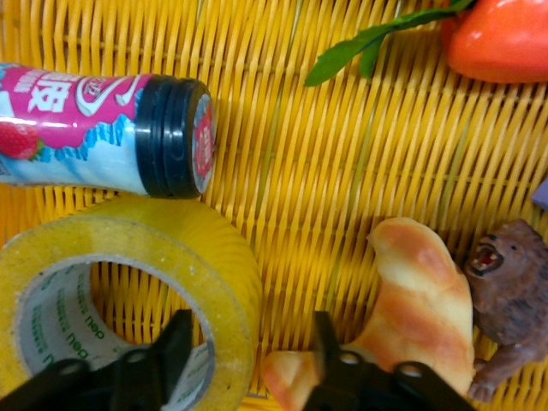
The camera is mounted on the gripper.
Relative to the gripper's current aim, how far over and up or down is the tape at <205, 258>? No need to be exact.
left 2 cm, then up 5 cm
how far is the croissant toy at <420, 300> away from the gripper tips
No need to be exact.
around 8 cm
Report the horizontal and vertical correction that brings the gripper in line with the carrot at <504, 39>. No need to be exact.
right 9 cm, then up 12 cm
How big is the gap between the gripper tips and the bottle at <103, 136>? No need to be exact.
around 11 cm
